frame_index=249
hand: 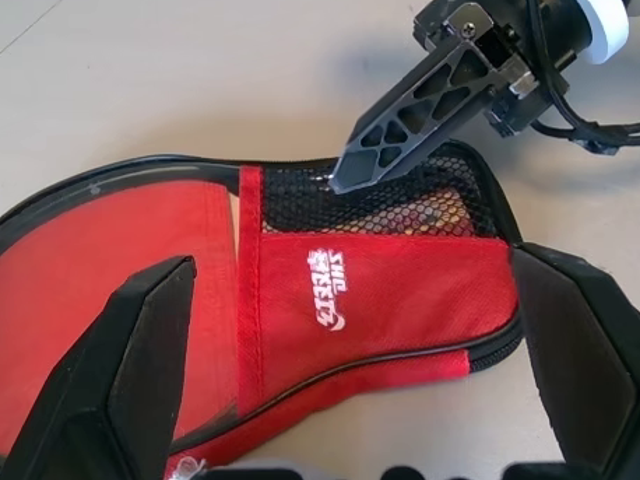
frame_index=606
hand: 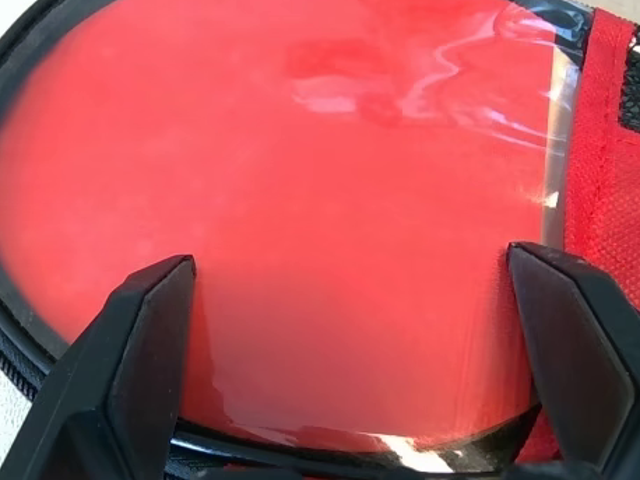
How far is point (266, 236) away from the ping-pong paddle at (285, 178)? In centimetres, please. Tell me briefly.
~1.7 cm
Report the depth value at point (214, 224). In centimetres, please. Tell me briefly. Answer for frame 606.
Roughly 13.4 cm.
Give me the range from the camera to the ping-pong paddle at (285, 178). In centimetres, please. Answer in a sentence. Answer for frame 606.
I'd estimate 14.1 cm.
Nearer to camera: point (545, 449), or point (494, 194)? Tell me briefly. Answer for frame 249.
Point (545, 449), by the look of it.
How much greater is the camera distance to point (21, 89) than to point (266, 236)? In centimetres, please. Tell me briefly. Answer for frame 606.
2.5 cm, approximately.
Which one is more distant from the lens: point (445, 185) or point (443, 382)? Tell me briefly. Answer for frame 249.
Probably point (445, 185).
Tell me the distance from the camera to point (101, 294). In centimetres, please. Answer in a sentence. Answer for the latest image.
It's 12.3 cm away.
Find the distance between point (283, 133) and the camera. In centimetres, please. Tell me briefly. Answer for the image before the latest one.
Estimated at 35.5 cm.
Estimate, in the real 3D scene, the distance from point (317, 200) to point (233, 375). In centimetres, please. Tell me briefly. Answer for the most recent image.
4.8 cm or so.
